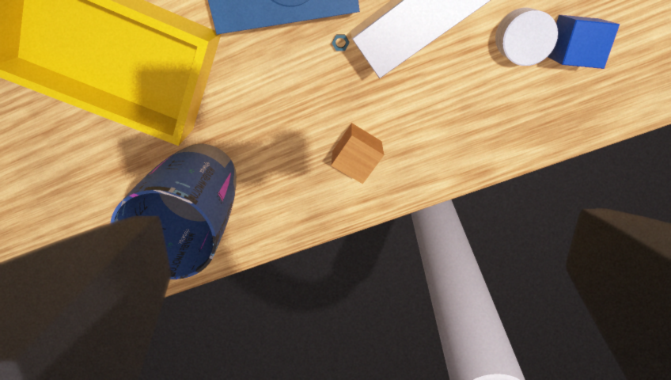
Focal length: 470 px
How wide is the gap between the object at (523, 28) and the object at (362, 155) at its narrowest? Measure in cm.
12.7 centimetres

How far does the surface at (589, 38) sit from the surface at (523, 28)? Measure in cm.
5.0 centimetres

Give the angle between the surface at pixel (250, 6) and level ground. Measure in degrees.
0 deg

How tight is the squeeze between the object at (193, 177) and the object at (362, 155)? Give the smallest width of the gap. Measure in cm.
9.0 centimetres

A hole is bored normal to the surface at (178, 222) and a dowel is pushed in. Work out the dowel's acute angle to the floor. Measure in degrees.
6 deg

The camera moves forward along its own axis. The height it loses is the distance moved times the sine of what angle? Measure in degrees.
63 deg

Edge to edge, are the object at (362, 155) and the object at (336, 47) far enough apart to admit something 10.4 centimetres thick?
nope

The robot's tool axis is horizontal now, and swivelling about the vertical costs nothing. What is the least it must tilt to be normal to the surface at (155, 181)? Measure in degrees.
1 deg

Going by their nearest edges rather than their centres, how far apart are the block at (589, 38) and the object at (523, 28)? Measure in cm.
0.5 centimetres

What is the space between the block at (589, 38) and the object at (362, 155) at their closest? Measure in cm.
15.8 centimetres

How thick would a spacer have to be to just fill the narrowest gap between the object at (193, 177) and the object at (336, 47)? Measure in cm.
14.1 centimetres

